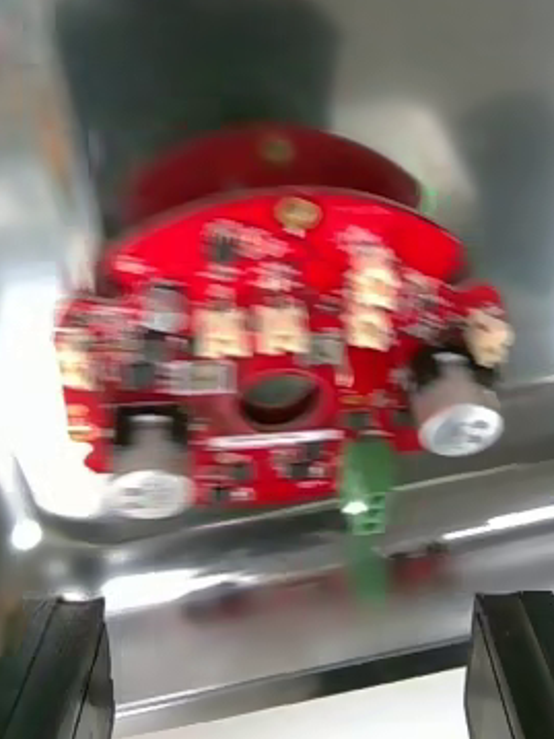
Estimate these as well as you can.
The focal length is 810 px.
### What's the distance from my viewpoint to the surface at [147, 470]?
about 16.0 centimetres

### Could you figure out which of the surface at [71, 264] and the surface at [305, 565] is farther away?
the surface at [305, 565]

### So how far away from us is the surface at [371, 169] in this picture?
about 15.5 centimetres

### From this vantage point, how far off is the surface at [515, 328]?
about 18.2 centimetres

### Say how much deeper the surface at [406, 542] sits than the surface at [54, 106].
about 6.7 centimetres

